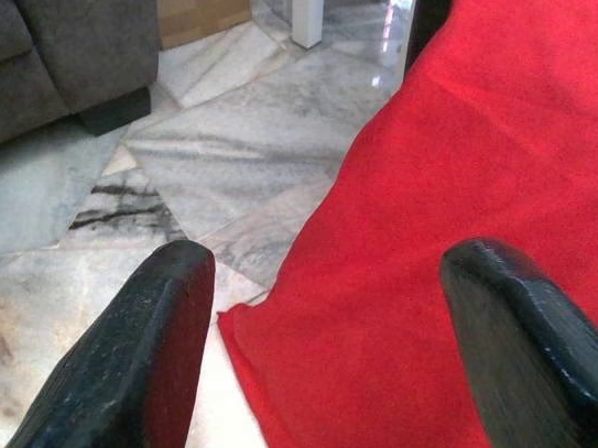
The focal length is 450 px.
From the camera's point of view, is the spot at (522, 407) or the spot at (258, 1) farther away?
The spot at (258, 1) is the farther one.

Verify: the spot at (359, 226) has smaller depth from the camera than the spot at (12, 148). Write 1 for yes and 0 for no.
1

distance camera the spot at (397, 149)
Depth: 344 mm.

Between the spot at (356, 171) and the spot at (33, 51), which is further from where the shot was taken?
That's the spot at (33, 51).

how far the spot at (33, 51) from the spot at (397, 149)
The distance is about 575 mm.

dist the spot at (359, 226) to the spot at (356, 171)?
Best guess: 47 mm.

